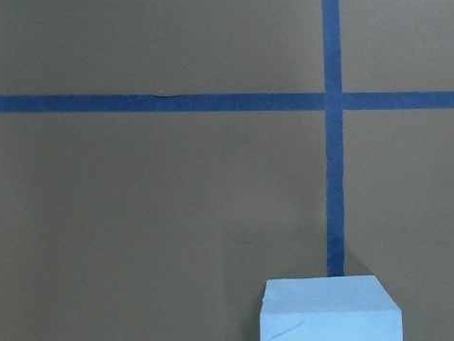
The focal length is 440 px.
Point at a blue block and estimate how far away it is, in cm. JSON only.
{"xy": [330, 324], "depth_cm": 17.4}
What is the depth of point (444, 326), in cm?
23.7
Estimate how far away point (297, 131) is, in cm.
23.9
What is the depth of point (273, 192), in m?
0.24
